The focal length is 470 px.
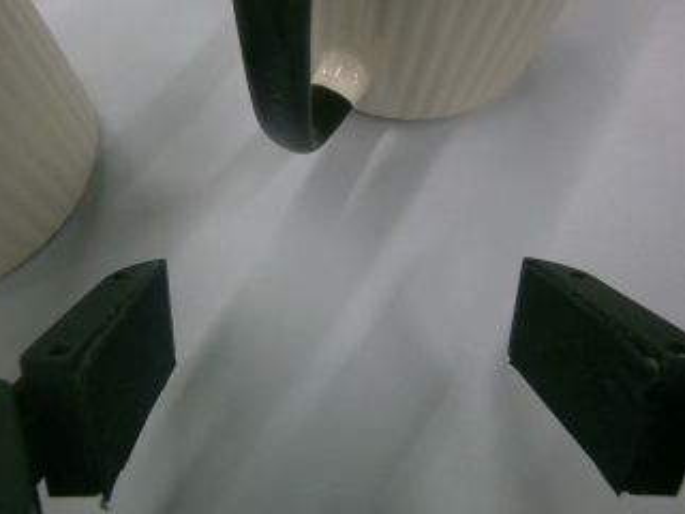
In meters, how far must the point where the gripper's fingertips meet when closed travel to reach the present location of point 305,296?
0.016

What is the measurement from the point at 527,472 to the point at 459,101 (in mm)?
100

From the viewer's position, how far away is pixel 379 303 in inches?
5.03

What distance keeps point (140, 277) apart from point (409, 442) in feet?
0.249

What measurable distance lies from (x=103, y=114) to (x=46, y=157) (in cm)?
4.2

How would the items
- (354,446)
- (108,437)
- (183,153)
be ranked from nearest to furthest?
(108,437), (354,446), (183,153)

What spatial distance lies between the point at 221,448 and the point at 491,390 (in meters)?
0.069

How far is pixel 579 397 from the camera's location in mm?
80

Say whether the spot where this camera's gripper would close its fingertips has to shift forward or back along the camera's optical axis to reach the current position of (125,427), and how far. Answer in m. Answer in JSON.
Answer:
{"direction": "back", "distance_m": 0.043}

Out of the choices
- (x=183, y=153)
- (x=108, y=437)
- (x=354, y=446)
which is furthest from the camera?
(x=183, y=153)

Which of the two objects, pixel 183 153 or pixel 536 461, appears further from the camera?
pixel 183 153

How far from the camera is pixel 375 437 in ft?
0.378

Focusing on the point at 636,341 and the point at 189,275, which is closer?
the point at 636,341

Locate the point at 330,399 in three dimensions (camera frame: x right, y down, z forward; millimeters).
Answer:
(-3, 36, 117)

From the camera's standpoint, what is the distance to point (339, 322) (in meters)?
0.125

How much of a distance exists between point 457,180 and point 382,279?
4.0 centimetres

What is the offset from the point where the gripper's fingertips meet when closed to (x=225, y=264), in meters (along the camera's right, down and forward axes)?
(-0.031, -0.005, 0.013)

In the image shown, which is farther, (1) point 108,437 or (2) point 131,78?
(2) point 131,78

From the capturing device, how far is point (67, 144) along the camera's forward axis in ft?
0.370

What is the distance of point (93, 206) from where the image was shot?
13.0 cm

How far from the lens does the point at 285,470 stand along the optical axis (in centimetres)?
11.1

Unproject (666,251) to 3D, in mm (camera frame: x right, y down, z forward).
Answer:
(92, -2, 141)

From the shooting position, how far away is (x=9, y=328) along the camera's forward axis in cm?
11.5

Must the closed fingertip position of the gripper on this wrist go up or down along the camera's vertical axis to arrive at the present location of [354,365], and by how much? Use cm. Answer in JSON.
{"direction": "down", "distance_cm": 2.0}

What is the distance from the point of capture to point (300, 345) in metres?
0.121

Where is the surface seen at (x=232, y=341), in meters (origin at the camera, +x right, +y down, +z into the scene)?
(-0.029, 0.022, 0.120)
